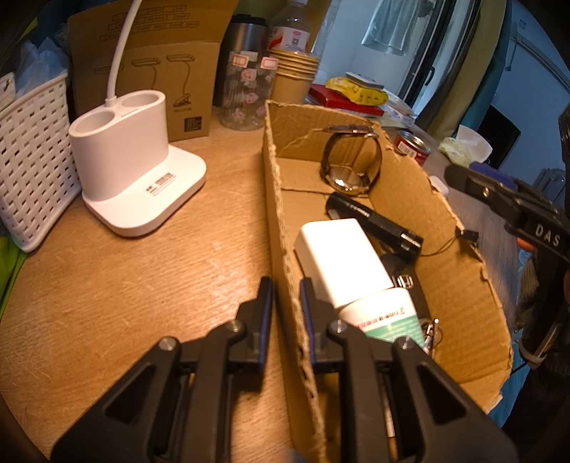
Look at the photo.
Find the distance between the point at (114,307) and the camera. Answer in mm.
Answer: Roughly 99 millimeters from the viewpoint.
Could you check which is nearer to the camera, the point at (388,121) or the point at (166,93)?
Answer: Should be the point at (166,93).
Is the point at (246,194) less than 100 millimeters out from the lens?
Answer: No
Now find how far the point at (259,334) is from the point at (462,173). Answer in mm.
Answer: Estimated: 164 millimeters.
